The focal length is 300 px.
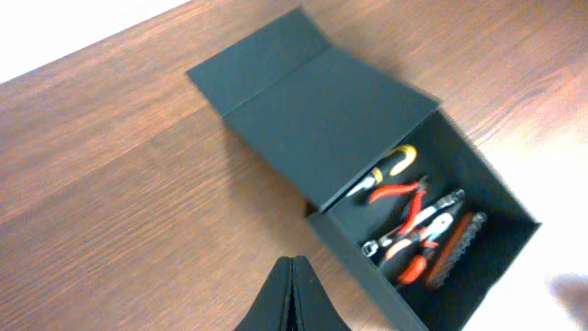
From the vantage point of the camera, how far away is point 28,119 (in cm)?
34.2

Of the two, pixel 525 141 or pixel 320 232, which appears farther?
pixel 525 141

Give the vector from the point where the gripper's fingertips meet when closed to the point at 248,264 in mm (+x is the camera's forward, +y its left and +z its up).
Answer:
(254, 53, -81)

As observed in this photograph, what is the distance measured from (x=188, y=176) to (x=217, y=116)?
3.35 inches

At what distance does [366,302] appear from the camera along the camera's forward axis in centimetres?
36.3

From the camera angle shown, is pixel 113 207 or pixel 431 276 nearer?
pixel 113 207

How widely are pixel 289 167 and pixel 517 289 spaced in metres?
0.36

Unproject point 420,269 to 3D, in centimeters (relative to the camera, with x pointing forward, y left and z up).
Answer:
(36.7, -15.6, -12.8)

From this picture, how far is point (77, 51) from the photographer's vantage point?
372 mm

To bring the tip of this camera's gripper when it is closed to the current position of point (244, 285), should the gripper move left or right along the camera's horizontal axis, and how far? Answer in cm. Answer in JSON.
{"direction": "left", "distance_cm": 5.6}

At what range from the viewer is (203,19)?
1.363 feet

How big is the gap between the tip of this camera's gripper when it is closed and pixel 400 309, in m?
0.26

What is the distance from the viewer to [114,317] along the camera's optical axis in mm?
311

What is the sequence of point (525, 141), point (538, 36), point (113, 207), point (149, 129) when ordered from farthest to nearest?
point (538, 36)
point (525, 141)
point (149, 129)
point (113, 207)

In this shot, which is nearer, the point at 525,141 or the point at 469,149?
the point at 469,149

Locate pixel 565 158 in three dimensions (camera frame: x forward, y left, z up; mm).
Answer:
(476, -438, 12)

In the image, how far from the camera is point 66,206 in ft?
1.08

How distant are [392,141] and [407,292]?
7.67 inches

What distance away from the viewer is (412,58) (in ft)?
1.53

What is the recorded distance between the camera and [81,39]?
0.36 metres

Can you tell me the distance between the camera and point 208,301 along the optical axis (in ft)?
1.09

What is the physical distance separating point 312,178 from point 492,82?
0.38 meters

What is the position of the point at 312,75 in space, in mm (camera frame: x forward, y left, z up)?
(411, -26, 124)

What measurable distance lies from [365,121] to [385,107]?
0.111ft

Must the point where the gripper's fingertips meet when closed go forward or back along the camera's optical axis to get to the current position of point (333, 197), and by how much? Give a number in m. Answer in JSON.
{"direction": "forward", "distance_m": 0.205}

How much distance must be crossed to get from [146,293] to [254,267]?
0.393 feet

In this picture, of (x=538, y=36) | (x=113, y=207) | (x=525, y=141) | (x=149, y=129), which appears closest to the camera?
(x=113, y=207)
